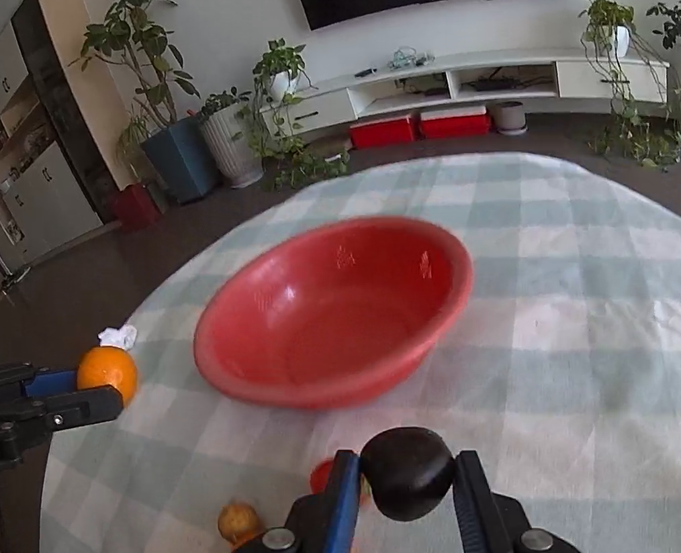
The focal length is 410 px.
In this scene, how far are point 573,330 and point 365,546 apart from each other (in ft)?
0.632

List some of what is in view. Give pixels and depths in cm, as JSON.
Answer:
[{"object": "brownish fruit", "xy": [239, 520], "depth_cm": 19.2}, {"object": "dark plum", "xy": [406, 473], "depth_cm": 10.3}, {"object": "bowl", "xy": [330, 322], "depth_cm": 33.4}]

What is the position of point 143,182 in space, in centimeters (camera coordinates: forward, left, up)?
(269.9, 142.7, 73.1)

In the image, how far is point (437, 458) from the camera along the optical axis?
10.6 centimetres

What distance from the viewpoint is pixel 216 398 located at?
1.020ft

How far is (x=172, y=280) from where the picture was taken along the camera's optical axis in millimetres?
517

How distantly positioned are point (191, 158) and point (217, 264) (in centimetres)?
221.2

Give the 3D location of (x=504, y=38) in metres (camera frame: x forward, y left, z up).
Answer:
(1.748, -0.754, 1.271)

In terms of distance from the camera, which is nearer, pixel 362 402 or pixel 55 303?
pixel 362 402

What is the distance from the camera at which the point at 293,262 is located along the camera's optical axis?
353mm

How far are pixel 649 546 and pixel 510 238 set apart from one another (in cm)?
28.2

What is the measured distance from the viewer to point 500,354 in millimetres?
251

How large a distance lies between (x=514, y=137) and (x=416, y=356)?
6.386 feet

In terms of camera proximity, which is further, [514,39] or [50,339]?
[50,339]

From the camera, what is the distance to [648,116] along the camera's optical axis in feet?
4.728

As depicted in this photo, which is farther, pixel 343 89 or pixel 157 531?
pixel 343 89

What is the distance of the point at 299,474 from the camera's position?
0.754 feet

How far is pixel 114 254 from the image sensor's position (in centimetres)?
254.9
